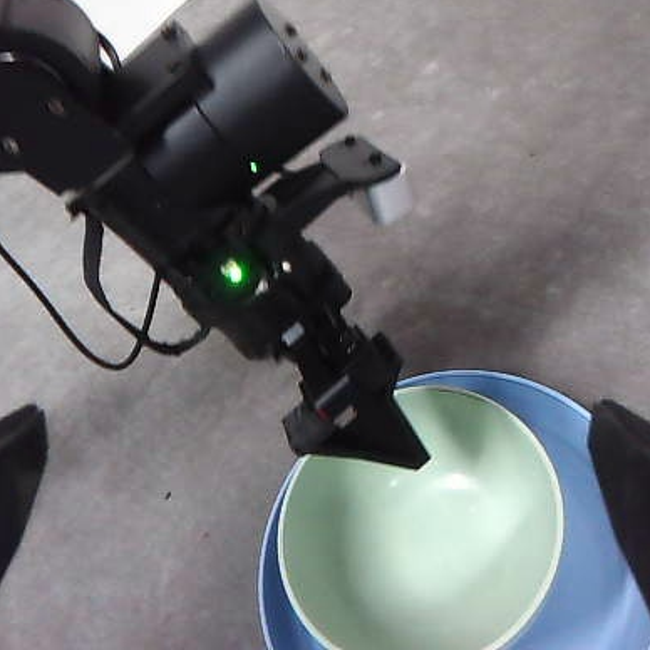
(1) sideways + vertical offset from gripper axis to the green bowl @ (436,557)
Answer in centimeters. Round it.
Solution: 6 right, then 22 down
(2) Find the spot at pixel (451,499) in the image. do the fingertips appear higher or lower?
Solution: higher
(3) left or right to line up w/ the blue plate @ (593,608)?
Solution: right
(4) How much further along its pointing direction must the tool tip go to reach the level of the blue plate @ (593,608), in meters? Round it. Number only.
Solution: 0.16
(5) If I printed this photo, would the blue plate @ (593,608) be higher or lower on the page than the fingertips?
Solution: lower
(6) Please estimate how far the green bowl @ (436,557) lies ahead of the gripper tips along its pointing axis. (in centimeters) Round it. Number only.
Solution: 20
